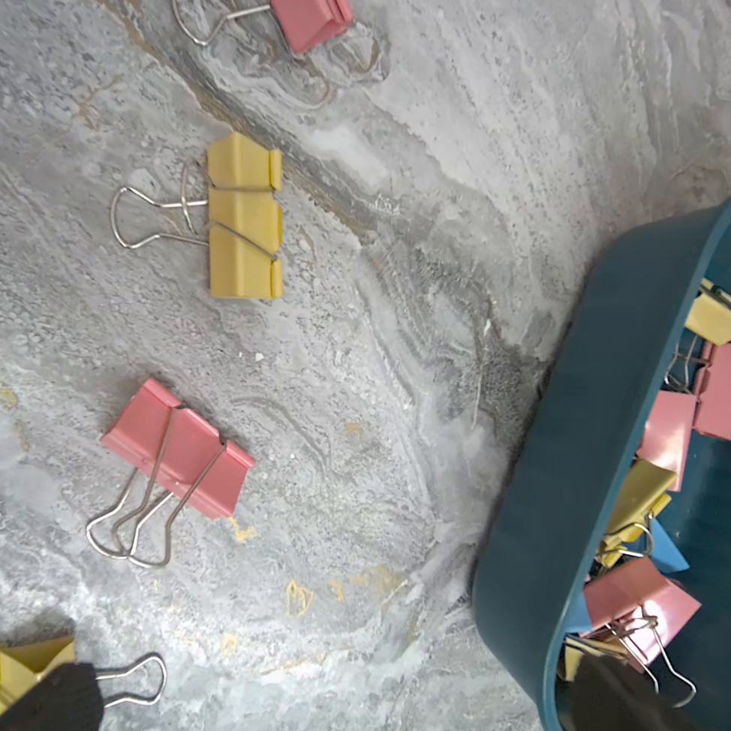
- With the least rotation, the arm should get the yellow clip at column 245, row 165 off the edge of the image. Should the camera yaw right or left? Format: JSON
- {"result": "right"}
- Starting from the centre of the picture, which direction leads toward the yellow clip, right or left? Format: JSON
- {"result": "left"}
